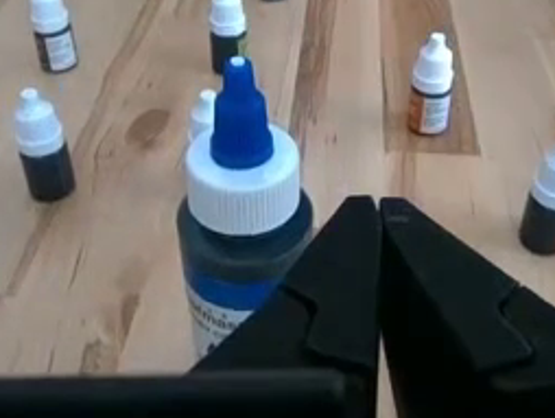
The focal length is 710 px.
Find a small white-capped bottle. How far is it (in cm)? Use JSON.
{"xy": [431, 75], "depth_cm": 31.6}
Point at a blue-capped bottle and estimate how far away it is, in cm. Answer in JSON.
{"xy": [248, 209], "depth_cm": 16.5}
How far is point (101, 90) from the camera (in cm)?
35.9
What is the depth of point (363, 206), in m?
0.100
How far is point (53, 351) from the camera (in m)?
0.236
